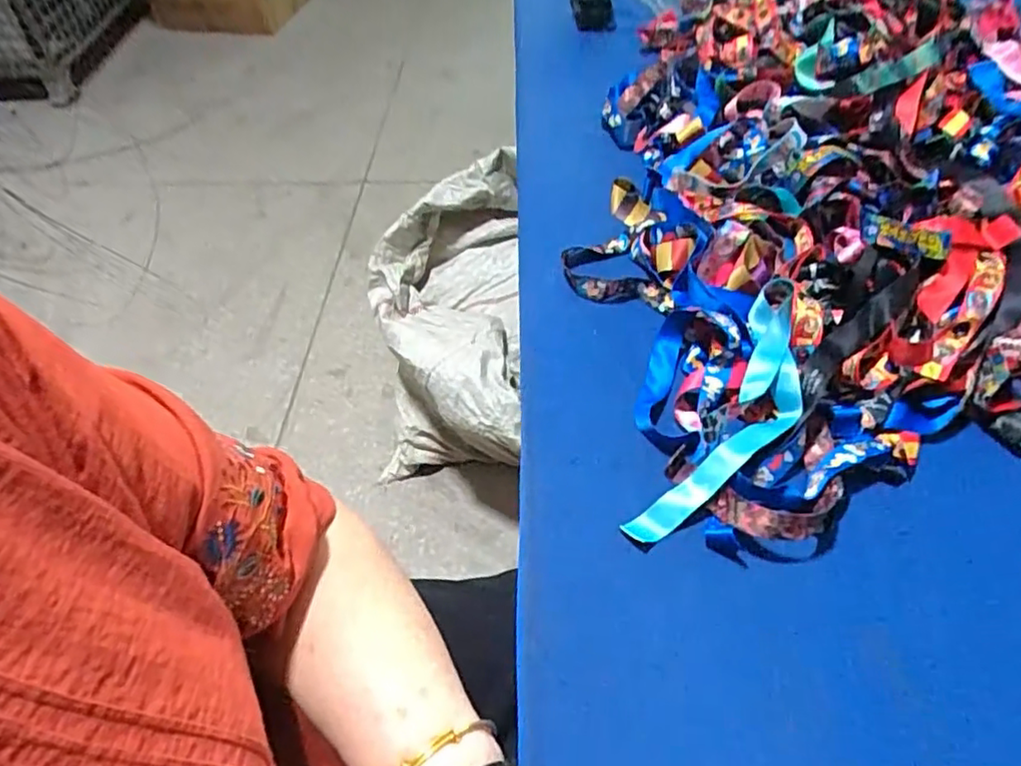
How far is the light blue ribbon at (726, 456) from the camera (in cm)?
42.8
